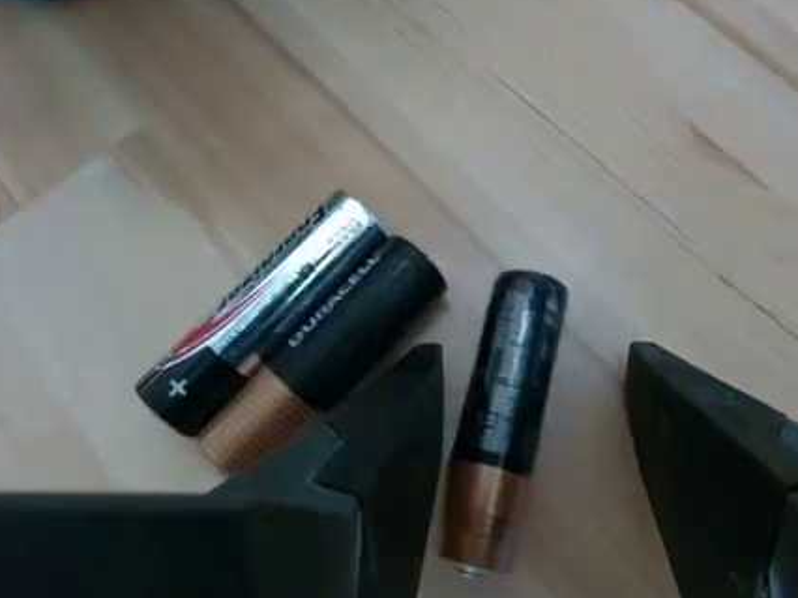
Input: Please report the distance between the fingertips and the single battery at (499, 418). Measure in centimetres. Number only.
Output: 1.3
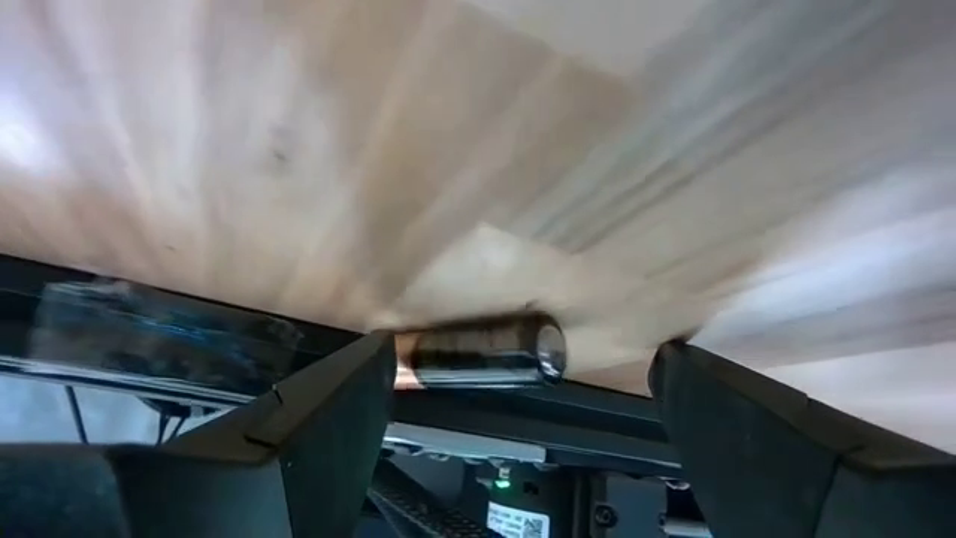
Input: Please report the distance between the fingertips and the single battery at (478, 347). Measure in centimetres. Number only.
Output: 1.3
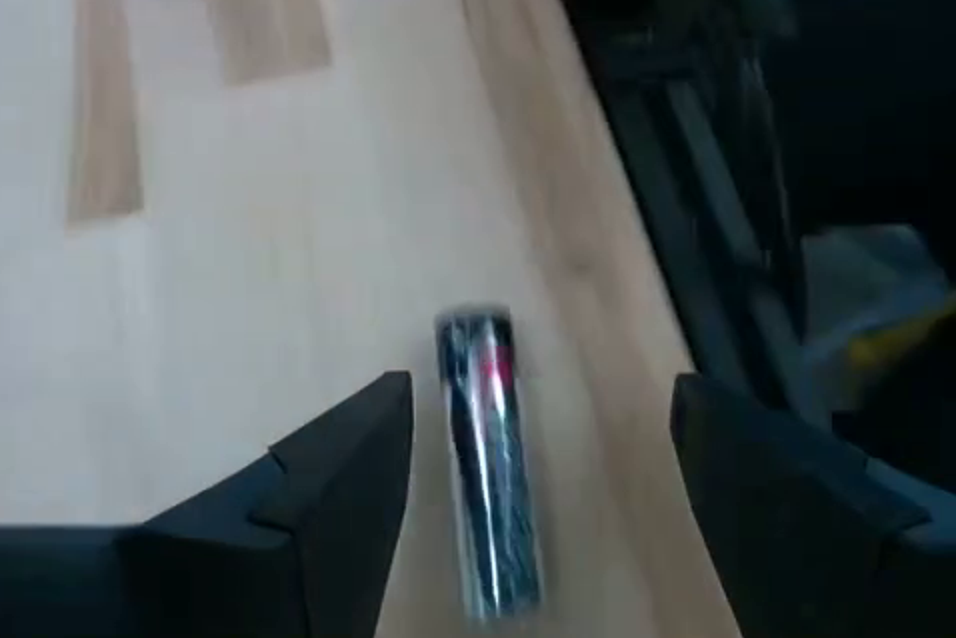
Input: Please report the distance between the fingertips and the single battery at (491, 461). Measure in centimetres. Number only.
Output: 1.3
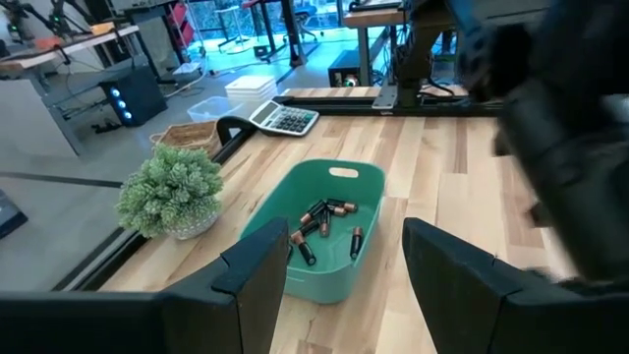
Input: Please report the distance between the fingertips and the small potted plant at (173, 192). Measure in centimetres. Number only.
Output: 40.5
